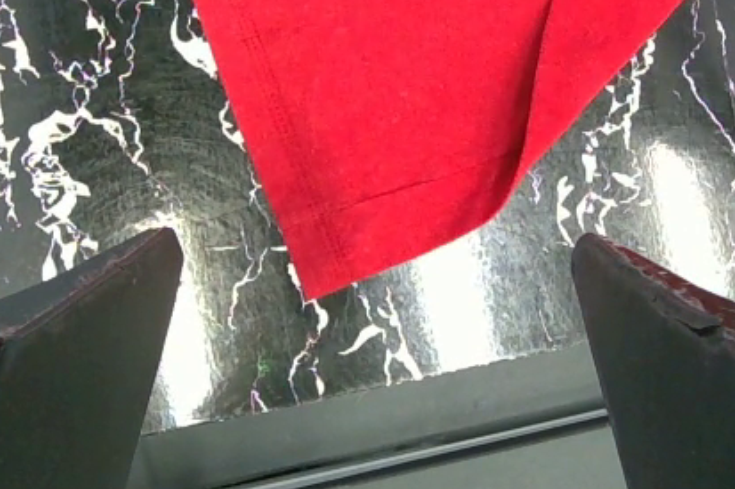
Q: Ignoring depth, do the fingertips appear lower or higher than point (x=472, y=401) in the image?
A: Higher
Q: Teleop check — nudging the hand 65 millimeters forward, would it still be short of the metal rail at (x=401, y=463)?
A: No
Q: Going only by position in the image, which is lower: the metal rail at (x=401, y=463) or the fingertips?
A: The metal rail at (x=401, y=463)
